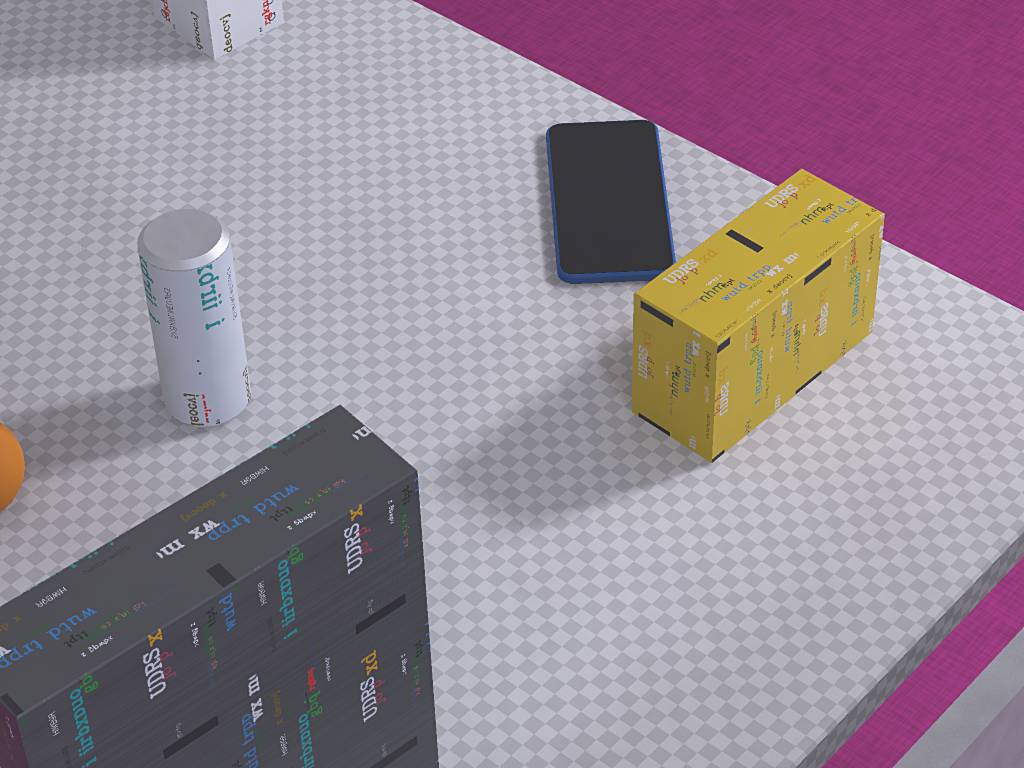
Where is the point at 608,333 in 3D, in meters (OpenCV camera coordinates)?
(0.060, -0.032, 1.552)

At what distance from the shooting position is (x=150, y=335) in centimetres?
156.1

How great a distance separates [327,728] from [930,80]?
7.490 ft

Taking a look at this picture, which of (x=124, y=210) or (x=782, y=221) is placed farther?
(x=124, y=210)

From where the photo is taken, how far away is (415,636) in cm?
115.1

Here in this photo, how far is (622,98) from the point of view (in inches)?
128.06

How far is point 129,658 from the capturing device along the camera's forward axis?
1.02 meters

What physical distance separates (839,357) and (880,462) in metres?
0.09

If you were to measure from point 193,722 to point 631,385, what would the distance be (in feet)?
1.69

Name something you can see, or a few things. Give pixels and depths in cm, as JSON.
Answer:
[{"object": "can", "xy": [195, 316], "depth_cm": 143.4}]

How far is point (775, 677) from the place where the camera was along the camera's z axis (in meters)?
1.35

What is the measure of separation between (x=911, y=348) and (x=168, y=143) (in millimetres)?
527

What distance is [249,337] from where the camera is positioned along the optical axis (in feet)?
5.11

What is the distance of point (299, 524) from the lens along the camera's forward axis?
3.475 feet

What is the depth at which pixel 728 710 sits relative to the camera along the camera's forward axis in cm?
133.8

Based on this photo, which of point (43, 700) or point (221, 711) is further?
point (221, 711)

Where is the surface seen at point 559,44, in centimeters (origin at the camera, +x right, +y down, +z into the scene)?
(6.4, -45.6, 334.0)

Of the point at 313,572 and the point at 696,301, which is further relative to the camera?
the point at 696,301
